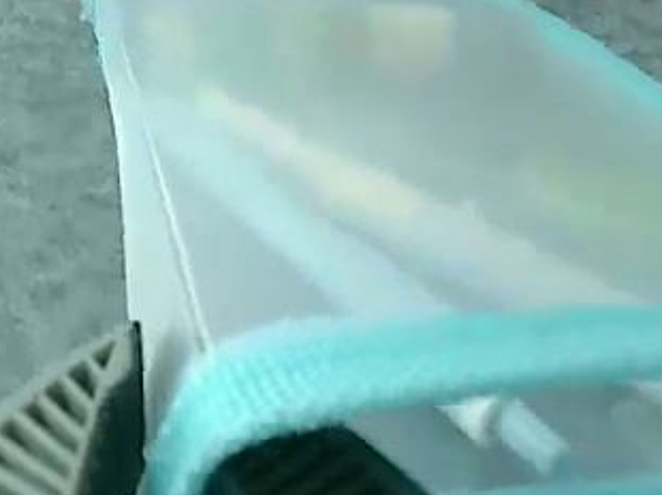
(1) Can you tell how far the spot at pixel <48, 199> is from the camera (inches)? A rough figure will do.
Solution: 10 in
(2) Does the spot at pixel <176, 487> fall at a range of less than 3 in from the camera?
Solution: no
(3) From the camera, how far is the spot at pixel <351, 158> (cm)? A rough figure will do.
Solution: 21 cm
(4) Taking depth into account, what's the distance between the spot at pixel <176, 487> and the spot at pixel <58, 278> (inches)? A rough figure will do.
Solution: 6 in
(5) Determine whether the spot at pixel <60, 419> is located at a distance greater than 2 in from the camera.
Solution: yes
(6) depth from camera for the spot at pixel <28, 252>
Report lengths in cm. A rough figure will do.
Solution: 24 cm
